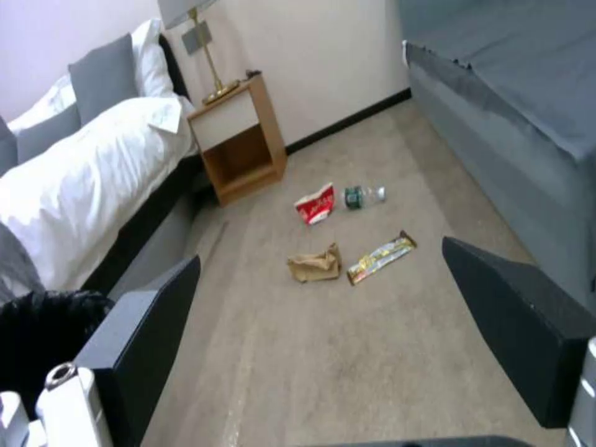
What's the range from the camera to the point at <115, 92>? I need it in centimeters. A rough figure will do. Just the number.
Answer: 159
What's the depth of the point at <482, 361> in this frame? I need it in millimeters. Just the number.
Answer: 581
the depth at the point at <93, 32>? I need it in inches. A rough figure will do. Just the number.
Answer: 72
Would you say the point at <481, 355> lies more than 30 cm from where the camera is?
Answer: Yes.
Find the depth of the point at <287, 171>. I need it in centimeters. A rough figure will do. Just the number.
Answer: 184
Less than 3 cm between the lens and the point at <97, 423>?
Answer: No.
